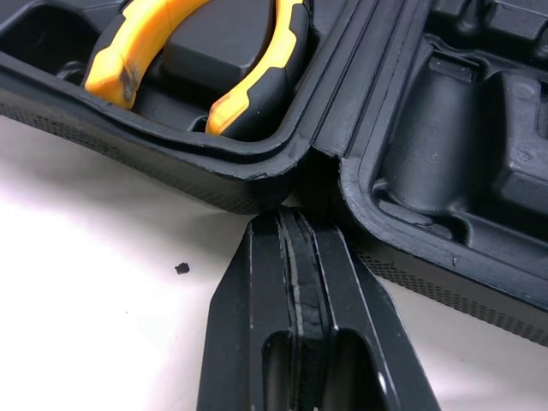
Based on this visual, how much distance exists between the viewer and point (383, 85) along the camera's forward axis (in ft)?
0.29

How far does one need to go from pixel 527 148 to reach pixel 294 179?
0.06 meters

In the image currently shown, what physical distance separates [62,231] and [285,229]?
0.234ft

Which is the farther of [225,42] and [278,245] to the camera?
[225,42]

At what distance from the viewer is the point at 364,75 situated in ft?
0.29

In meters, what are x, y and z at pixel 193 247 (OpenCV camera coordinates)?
(-0.023, 0.013, 0.099)

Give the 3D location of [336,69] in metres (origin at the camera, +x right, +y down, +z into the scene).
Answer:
(0.016, -0.035, 0.088)

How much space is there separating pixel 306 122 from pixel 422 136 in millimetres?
50

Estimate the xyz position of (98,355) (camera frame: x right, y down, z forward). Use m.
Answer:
(-0.045, 0.039, 0.086)

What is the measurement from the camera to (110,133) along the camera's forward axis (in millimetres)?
70

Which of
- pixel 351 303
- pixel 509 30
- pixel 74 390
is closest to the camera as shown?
pixel 351 303

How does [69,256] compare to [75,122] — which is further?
[69,256]

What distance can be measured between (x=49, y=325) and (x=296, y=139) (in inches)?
3.22

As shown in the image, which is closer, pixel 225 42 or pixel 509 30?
pixel 225 42

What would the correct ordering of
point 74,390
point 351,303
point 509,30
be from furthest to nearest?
point 509,30
point 74,390
point 351,303

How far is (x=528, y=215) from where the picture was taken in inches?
3.27

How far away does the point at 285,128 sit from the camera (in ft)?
0.24

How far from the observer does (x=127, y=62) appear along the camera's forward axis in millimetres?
85

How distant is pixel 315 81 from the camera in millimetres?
84

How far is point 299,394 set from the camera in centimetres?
6.1

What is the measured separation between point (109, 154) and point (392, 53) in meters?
0.08

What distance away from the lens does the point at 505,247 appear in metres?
0.08
